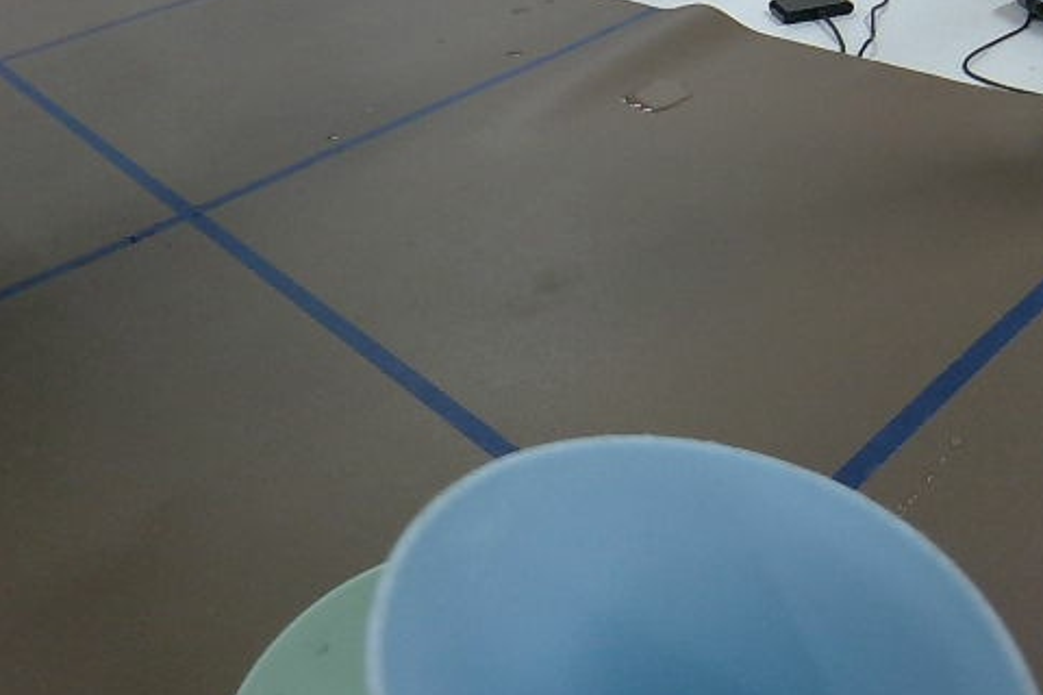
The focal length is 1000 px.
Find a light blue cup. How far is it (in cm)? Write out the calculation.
Pixel: (620, 611)
Edge pixels: (372, 613), (994, 613)
Size in the image = 994 − 372 = 622 px
True size ≈ 9.9 cm
Distance from the camera = focal length × true size ÷ size in the image = 1000 × 9.9 ÷ 622 = 15.9 cm
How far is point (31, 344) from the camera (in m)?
0.495
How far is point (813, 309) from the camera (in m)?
0.450
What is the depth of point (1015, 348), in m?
0.412
